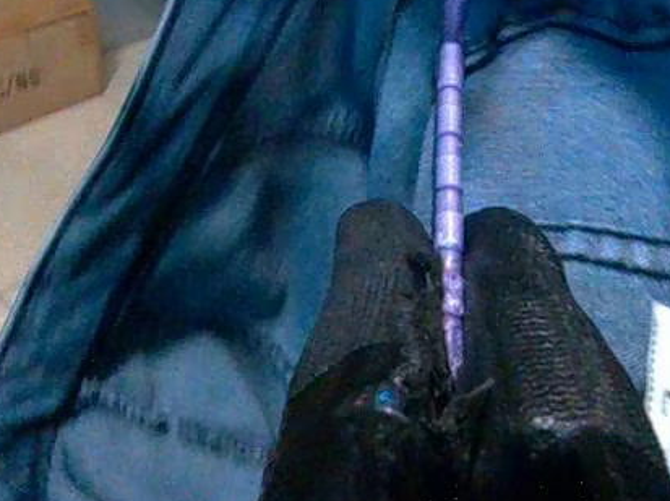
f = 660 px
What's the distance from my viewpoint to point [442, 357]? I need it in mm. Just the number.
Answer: 69
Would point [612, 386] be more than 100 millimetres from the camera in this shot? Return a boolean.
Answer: false
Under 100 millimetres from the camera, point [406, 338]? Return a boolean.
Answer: true
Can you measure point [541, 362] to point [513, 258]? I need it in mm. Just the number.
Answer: 18
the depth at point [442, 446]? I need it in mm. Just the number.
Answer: 62
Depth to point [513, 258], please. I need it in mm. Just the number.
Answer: 78
